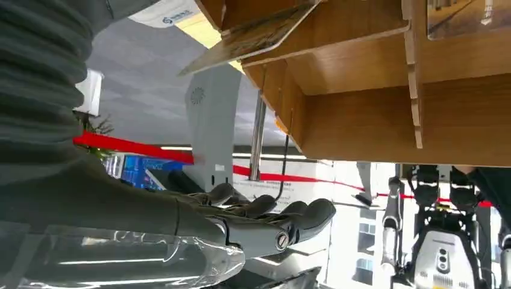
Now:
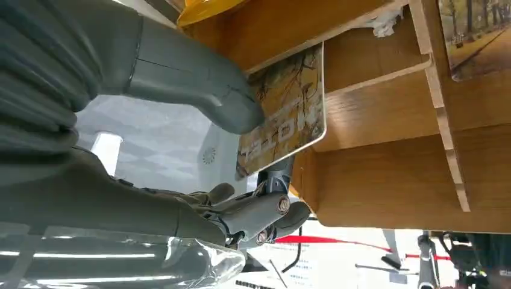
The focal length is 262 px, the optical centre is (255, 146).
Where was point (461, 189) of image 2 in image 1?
[419, 130]
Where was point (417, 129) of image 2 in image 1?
[394, 79]
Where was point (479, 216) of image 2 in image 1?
[431, 152]
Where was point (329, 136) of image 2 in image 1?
[317, 80]
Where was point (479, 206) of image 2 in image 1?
[432, 144]
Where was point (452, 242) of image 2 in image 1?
[418, 183]
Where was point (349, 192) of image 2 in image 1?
[330, 132]
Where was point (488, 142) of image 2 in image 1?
[448, 93]
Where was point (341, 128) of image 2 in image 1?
[329, 75]
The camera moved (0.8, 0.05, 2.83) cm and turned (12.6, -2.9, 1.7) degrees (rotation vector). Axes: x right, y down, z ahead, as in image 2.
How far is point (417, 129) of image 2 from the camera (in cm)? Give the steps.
Match in image 1: (394, 79)
Lens distortion: small
With the camera's turn undone = (394, 79) rotated by (-12.6, 2.9, -1.7) degrees = (405, 133)
Disparity in x = 405 - 417 = -12 px
Pixels from centre = 405 - 255 = 150 px
Depth = (focal length × move right - pixels from centre × move ahead) / disparity = (262 × 0.8 - 150 × 2.83) / (-12) = (209.6 - 424.5) / (-12) = -214.9 / (-12) = 17.9 cm
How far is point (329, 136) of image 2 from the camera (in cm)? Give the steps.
Match in image 1: (317, 80)
Lens distortion: small
With the camera's turn undone = (317, 80) rotated by (-12.6, 2.9, -1.7) degrees = (328, 137)
Disparity in x = 328 - 329 = -1 px, too small to triangulate
Estimated depth ≈ 20.5 cm
